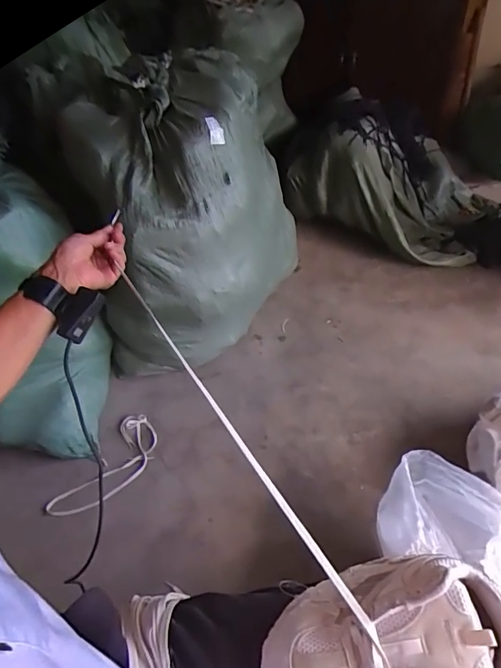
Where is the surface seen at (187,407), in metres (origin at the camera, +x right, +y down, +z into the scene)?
(-0.184, 0.216, 1.247)

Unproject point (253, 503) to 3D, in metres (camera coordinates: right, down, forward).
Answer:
(0.006, 0.402, 1.012)

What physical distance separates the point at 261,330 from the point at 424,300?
58.2 cm

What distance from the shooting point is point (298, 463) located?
1.090 meters

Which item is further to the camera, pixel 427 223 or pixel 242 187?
pixel 427 223

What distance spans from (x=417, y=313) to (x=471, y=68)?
1.437m

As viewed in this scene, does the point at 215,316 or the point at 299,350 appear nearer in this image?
the point at 215,316

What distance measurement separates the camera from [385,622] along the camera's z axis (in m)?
0.370

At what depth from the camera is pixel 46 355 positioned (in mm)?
1096

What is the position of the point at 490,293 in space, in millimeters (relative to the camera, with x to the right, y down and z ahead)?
(826, -138, 1472)

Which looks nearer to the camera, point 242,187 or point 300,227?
point 242,187

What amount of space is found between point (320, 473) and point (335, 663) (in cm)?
72.3

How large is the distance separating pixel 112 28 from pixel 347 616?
1.940 metres

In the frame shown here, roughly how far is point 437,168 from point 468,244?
1.430ft

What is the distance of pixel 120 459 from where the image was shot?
1.135 meters

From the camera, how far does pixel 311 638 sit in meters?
0.379

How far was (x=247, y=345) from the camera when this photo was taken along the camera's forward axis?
4.443ft

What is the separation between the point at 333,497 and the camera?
103.5cm

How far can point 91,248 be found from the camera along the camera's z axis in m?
0.617

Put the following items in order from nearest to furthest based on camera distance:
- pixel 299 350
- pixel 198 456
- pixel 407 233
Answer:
pixel 198 456 < pixel 299 350 < pixel 407 233

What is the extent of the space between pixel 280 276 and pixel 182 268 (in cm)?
49.5

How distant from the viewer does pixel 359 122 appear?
4.976ft

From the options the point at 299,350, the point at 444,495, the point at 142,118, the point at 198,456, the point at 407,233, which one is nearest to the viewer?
the point at 444,495
